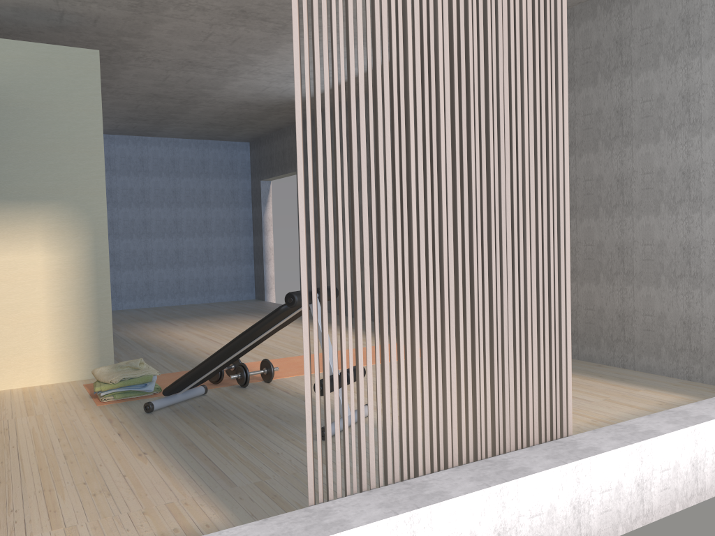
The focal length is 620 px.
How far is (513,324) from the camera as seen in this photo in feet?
7.20

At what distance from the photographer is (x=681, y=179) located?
13.5 feet

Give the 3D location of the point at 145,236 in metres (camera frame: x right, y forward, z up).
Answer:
(-3.43, 10.02, 0.50)

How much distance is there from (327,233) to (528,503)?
6.74 m

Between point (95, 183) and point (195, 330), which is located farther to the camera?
point (195, 330)

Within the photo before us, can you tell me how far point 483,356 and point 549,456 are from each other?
1.30 feet

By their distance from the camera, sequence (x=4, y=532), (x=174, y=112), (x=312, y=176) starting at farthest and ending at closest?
(x=174, y=112) > (x=4, y=532) > (x=312, y=176)

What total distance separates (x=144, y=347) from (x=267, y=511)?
423 centimetres

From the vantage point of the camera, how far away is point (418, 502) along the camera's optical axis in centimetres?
175

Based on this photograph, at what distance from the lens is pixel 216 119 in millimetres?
8781

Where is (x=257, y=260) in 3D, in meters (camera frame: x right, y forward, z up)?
(-1.75, 10.83, 0.13)

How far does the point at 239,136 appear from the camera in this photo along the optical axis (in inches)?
403

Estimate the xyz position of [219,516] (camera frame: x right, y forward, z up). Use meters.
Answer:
(-0.51, 2.29, -0.92)

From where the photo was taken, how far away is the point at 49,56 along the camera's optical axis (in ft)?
15.0

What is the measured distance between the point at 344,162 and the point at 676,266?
3.25 meters

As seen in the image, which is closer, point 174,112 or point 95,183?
point 95,183

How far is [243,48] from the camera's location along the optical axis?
5597mm

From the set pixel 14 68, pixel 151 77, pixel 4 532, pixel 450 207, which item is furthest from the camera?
pixel 151 77

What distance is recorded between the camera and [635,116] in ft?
14.4

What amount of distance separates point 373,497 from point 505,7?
1.65 meters

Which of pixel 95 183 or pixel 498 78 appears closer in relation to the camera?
pixel 498 78

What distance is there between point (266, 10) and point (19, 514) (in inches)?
148

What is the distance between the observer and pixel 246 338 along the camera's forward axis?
3.44 metres
